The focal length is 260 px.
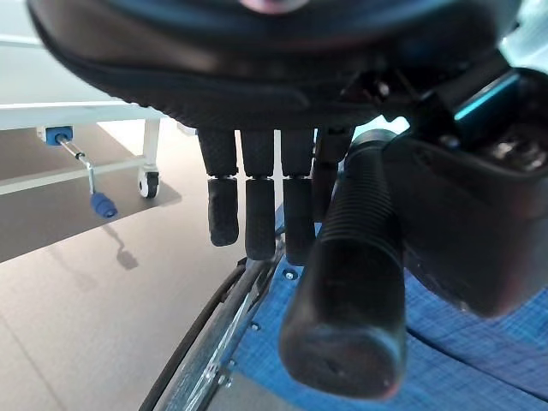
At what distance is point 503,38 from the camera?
5.1cm

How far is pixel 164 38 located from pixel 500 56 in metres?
0.064

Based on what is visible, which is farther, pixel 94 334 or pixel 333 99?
pixel 94 334

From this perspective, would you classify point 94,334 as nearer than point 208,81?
No

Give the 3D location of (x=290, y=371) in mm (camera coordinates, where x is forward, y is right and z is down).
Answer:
(56, 1, 34)

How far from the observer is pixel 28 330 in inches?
22.07

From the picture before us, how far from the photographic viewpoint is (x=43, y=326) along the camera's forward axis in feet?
1.898

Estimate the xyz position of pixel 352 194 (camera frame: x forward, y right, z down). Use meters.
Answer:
(0.071, 0.018, -0.005)

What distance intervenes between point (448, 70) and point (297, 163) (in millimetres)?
66

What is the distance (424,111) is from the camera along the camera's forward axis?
5.5 centimetres

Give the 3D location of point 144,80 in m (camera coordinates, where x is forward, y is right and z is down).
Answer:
(0.057, -0.031, -0.029)

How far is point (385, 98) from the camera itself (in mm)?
59

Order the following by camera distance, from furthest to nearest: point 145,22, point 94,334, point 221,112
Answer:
point 94,334 → point 221,112 → point 145,22

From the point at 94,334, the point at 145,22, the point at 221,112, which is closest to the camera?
the point at 145,22

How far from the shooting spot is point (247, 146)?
0.354 feet

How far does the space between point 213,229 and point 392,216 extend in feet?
0.293

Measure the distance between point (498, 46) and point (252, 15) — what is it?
0.048 meters

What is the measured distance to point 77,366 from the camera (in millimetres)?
554

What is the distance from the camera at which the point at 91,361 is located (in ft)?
1.869

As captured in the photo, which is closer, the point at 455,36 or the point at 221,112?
the point at 455,36

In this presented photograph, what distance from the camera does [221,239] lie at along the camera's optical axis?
0.130 m

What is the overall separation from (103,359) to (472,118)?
0.774 m

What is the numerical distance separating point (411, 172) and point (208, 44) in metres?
0.048
